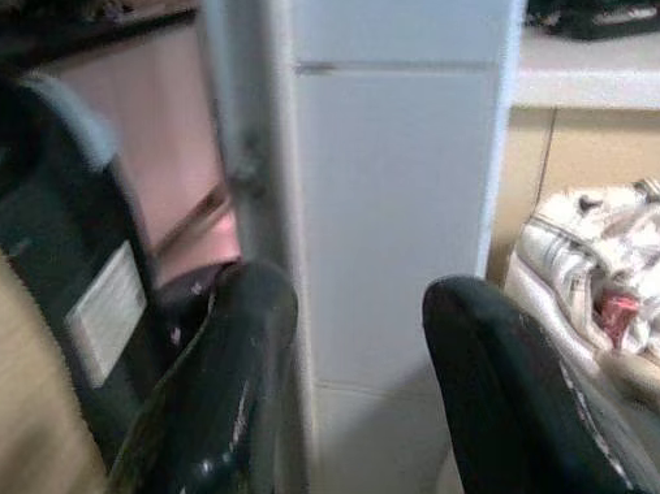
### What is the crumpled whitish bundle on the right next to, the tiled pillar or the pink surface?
the tiled pillar

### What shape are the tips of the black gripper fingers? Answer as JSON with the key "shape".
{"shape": "rounded"}

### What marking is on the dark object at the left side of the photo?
a pale rectangular label

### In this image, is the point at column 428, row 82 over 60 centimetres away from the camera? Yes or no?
No.

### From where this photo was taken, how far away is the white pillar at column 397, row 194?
36.5 centimetres.

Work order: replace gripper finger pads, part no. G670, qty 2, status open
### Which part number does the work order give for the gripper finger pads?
G670

